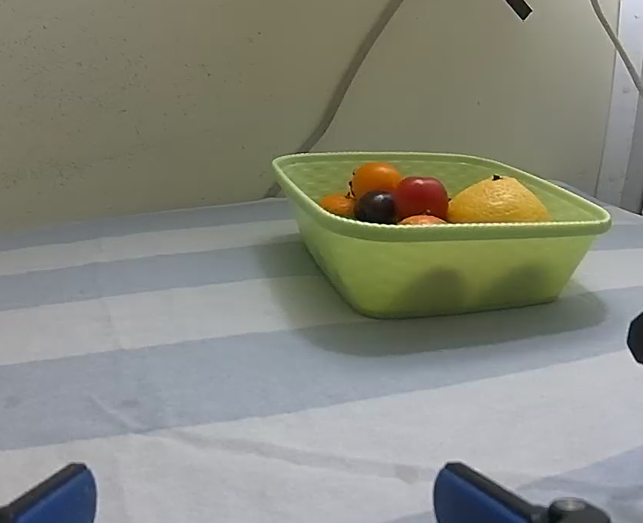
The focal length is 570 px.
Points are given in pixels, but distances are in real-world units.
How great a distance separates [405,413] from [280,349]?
0.222 ft

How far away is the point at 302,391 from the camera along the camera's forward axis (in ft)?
0.746

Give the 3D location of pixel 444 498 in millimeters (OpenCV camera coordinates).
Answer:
(30, 54, 123)

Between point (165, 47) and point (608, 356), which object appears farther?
point (165, 47)

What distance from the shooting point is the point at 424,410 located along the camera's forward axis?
0.715ft

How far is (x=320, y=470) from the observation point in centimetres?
18.5

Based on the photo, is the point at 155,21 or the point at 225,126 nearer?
the point at 155,21

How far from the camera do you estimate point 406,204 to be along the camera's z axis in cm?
30.0

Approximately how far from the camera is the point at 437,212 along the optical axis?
0.986 ft

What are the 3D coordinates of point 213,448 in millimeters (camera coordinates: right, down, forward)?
(-38, 66, 193)

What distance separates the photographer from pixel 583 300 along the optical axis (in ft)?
1.040

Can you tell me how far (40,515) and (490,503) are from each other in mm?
91

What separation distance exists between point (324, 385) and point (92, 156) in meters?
0.323

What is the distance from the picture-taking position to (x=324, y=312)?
11.40 inches

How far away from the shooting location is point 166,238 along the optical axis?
39.6 centimetres

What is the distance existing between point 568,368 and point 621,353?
0.040m

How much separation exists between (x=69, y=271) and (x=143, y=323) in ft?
0.322

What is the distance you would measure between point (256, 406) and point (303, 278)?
0.120m

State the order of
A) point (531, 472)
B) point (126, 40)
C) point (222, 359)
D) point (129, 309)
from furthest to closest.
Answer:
point (126, 40)
point (129, 309)
point (222, 359)
point (531, 472)

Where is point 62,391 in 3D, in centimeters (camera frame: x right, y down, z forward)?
(-10.9, 5.3, 21.8)

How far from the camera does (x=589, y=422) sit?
0.694 ft

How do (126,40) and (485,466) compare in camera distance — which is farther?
(126,40)

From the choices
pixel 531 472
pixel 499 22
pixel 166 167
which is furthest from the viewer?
pixel 499 22
